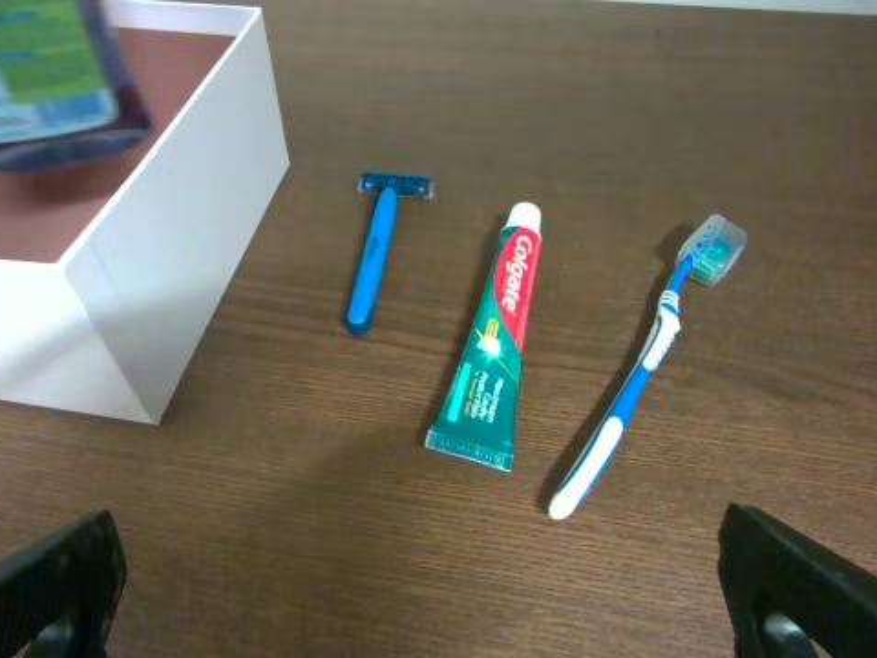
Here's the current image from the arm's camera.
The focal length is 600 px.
Claim one: the toothpaste tube sits left of the blue mouthwash bottle located at (x=19, y=61). Claim two: the toothpaste tube sits right of the blue mouthwash bottle located at (x=19, y=61). Which claim is true, the first claim or the second claim?
the second claim
If a cover slid in from the right edge of the image, would the blue mouthwash bottle located at (x=19, y=61) be hidden after or before the toothpaste tube?
after
